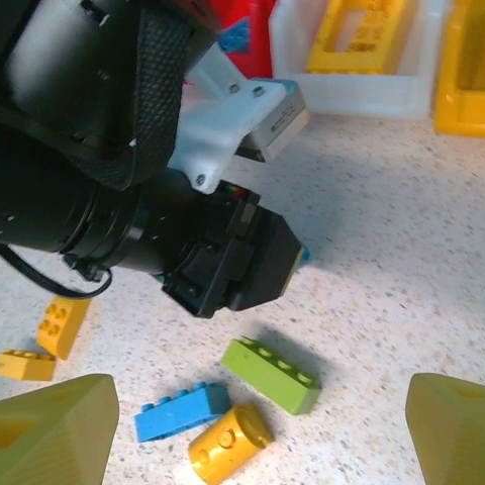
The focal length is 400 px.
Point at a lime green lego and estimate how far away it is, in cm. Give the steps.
Position in the image: (290, 388)
Opposite edges: (228, 348), (314, 403)
Size in the image = √((314 - 228)² + (403 - 348)²) = 102 px
Actual size ≈ 6.7 cm
Distance from the camera = focal length × actual size / size in the image = 400 × 6.7 / 102 = 26.3 cm
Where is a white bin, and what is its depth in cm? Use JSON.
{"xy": [402, 95], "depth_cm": 27.2}
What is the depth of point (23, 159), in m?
0.136
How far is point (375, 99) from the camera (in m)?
0.283
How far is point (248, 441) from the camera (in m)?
0.253
